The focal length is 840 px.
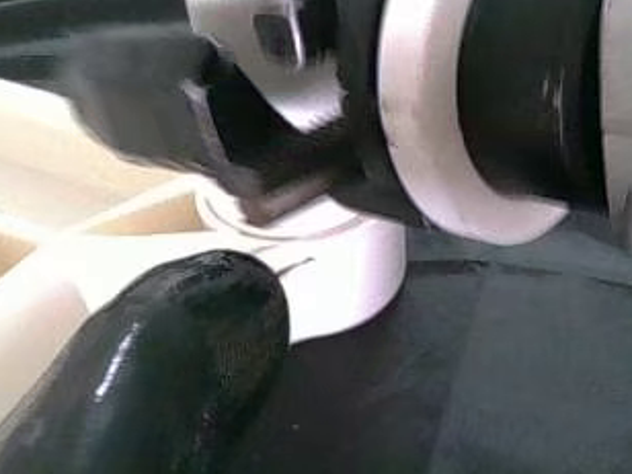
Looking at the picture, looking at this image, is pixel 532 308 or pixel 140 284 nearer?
pixel 140 284

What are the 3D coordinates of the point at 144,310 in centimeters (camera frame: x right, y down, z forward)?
(-1.6, 0.7, 7.9)

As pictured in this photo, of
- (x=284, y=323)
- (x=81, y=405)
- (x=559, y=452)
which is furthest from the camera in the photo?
(x=559, y=452)

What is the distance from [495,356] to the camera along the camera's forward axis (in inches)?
9.71

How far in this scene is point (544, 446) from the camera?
0.714 ft

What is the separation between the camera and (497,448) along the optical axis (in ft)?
0.72

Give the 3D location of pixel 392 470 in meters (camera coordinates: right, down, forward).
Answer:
(0.021, 0.062, 0.221)

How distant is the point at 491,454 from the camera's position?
219 millimetres

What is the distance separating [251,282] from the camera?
3.73 inches

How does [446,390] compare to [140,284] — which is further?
[446,390]

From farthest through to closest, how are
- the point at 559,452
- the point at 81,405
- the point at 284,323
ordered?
the point at 559,452 > the point at 284,323 > the point at 81,405

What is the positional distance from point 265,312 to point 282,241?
14.5 cm

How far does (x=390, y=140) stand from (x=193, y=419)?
5.6 centimetres

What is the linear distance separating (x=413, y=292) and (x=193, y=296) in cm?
19.7

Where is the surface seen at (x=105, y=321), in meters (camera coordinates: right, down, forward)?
(-0.019, 0.008, 0.079)

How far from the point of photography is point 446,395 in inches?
9.39

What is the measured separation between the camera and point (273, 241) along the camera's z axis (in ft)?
0.79

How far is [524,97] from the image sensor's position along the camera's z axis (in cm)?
10.4

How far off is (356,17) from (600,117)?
37mm

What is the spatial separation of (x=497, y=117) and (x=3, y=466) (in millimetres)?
72

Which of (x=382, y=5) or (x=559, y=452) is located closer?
(x=382, y=5)

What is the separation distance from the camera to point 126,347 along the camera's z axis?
7.3cm

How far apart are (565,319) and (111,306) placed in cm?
19.7
